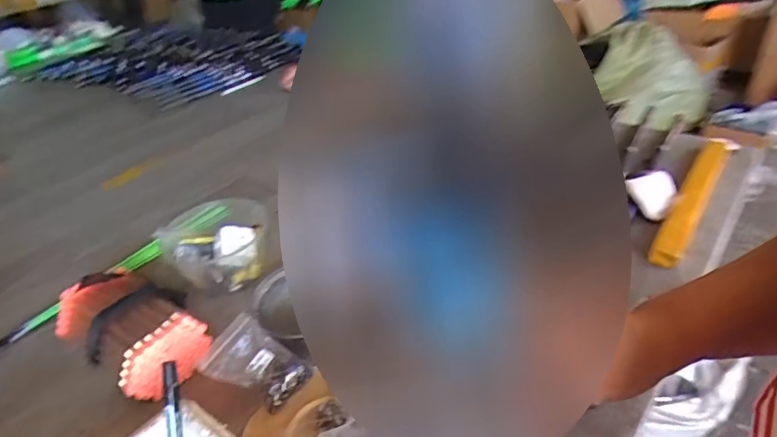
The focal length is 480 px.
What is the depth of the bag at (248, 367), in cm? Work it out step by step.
Edges: (215, 337), (288, 398)
True size ≈ 11.9 cm
Size in the image = √((288 − 215)² + (398 − 337)²) = 95 px
Distance from the camera = focal length × true size ÷ size in the image = 480 × 11.9 ÷ 95 = 60.1 cm
